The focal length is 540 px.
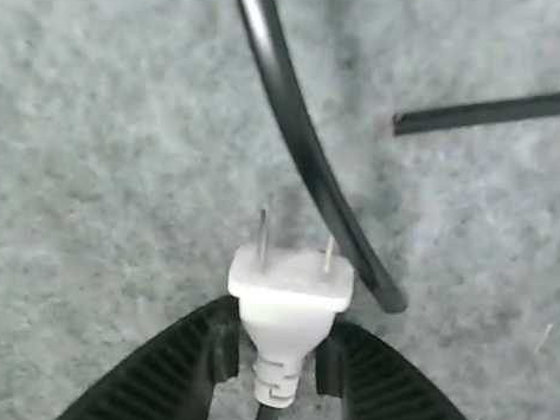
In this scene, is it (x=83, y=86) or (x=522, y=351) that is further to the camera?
(x=522, y=351)

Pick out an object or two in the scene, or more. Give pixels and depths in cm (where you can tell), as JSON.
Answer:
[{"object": "thick black cable", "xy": [298, 135]}, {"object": "white two-prong plug", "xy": [291, 285], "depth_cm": 11.3}]

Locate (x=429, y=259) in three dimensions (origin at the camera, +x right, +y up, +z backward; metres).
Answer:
(0.036, -0.012, -0.132)

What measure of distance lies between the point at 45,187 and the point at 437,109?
92mm

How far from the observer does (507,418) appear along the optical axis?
15.2 cm

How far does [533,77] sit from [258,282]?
7.1 centimetres

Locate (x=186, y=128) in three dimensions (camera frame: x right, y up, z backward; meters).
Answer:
(-0.021, 0.018, -0.121)

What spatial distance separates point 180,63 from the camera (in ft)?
0.38

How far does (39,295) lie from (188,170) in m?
0.06

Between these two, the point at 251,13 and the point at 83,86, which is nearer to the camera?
the point at 251,13

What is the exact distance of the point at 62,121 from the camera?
0.12 metres

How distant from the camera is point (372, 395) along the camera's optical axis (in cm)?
9.8

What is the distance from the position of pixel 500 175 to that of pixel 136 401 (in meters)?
0.09

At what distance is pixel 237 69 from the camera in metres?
0.12

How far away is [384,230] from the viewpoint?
0.422ft

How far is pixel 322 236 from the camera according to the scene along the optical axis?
0.13 m

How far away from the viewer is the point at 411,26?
0.360ft

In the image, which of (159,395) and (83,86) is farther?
(83,86)
